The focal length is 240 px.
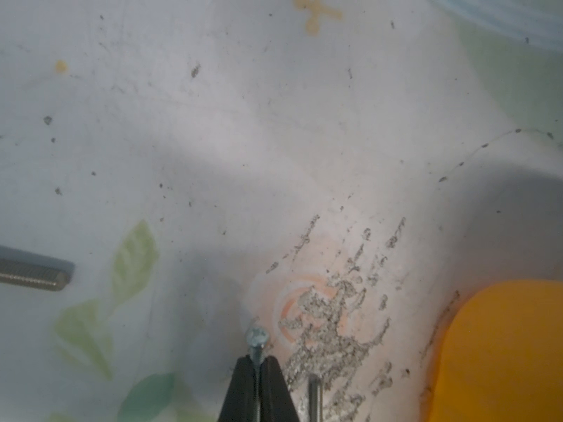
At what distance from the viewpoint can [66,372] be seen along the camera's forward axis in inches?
3.16

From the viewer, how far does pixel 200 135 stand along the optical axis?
9.9 cm

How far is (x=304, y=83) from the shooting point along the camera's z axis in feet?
0.370

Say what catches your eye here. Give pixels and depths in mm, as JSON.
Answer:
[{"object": "small screw", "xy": [257, 339], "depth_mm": 100}, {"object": "worktop", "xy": [182, 145], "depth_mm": 97}]

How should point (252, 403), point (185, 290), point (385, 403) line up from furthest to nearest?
point (385, 403) > point (185, 290) > point (252, 403)

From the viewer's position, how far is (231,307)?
98mm

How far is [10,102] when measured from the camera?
81mm

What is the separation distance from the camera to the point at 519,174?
0.141m

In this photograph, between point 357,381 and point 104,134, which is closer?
point 104,134

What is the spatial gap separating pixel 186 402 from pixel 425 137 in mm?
158

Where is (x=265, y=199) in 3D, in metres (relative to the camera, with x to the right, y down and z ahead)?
(-0.008, -0.004, 0.105)

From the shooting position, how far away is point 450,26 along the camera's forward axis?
5.29 inches

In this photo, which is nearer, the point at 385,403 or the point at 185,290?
the point at 185,290

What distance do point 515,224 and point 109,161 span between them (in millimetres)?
199

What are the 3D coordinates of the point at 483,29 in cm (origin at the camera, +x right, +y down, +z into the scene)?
(10.2, -8.6, 13.9)

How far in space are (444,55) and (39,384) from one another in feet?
0.743

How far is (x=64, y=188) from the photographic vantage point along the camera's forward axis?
0.277ft

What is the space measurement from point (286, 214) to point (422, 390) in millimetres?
106
